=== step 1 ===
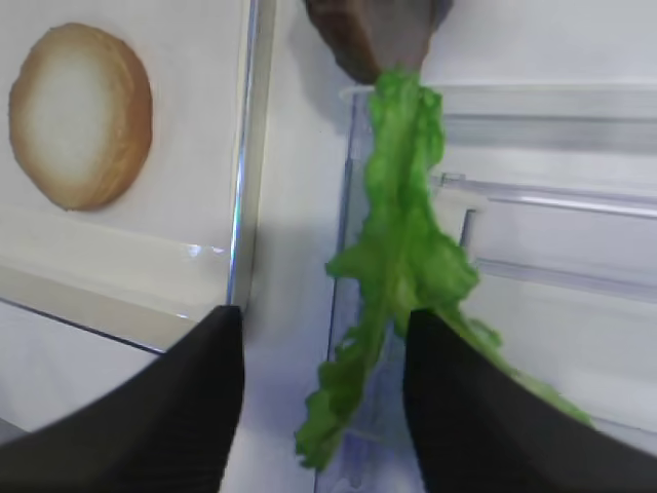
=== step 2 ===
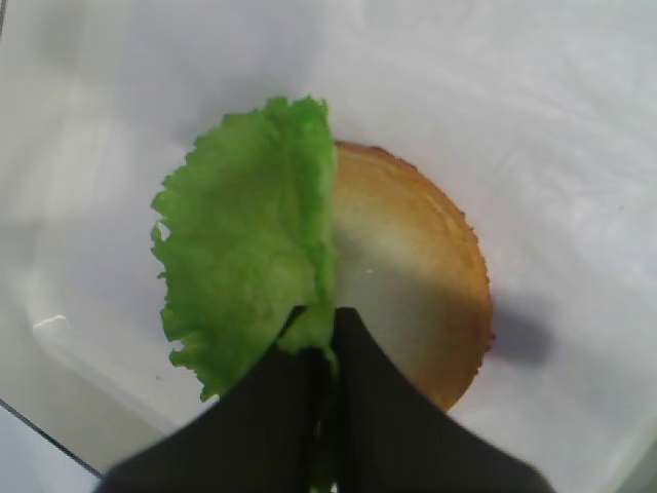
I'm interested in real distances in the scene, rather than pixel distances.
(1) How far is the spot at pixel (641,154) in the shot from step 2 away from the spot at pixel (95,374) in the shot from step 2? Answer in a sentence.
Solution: The distance from the spot at pixel (641,154) in the shot from step 2 to the spot at pixel (95,374) in the shot from step 2 is 21.6 centimeters.
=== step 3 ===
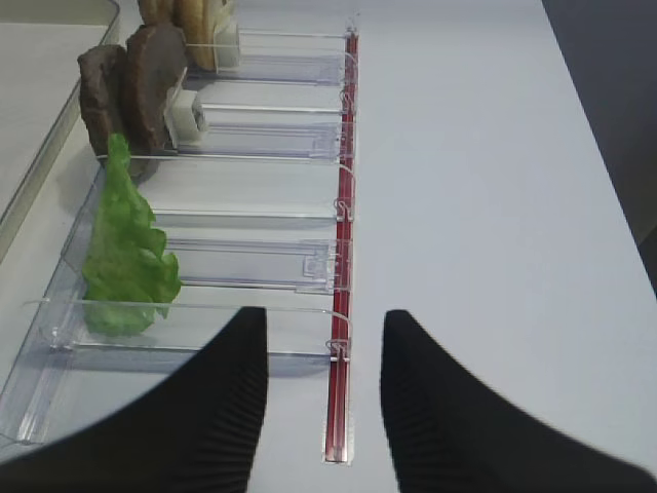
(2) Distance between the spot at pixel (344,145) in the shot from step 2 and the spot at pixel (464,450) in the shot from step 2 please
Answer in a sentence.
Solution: distance from the spot at pixel (344,145) in the shot from step 2 to the spot at pixel (464,450) in the shot from step 2 is roughly 10.2 centimeters
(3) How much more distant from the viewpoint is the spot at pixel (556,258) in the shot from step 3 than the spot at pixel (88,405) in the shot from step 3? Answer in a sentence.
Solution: Along the optical axis, the spot at pixel (556,258) in the shot from step 3 is offset behind the spot at pixel (88,405) in the shot from step 3 by 5.9 centimeters.
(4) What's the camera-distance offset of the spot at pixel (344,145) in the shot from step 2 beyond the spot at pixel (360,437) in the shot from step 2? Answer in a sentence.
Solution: From the viewpoint, the spot at pixel (344,145) in the shot from step 2 is farther than the spot at pixel (360,437) in the shot from step 2 by approximately 8.3 centimeters.
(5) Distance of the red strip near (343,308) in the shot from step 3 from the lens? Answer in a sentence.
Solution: The red strip near (343,308) in the shot from step 3 appears at a camera distance of 31.5 centimeters.
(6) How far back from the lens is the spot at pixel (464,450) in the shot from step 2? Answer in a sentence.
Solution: The spot at pixel (464,450) in the shot from step 2 lies at roughly 6.2 centimeters from the camera.
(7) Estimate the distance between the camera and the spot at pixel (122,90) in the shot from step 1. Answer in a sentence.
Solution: From where the picture was taken, the spot at pixel (122,90) in the shot from step 1 is about 24.4 centimeters away.
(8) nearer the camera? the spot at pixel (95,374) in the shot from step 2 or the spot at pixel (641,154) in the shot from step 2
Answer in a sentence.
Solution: Between the spot at pixel (95,374) in the shot from step 2 and the spot at pixel (641,154) in the shot from step 2, the one more in the foreground is the spot at pixel (641,154) in the shot from step 2.
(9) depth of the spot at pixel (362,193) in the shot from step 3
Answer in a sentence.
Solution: The depth of the spot at pixel (362,193) in the shot from step 3 is 37.2 centimeters.
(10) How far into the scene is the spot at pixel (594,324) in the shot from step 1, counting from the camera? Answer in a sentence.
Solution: The depth of the spot at pixel (594,324) in the shot from step 1 is 17.6 centimeters.
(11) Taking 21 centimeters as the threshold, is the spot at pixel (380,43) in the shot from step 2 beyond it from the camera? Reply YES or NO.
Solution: NO
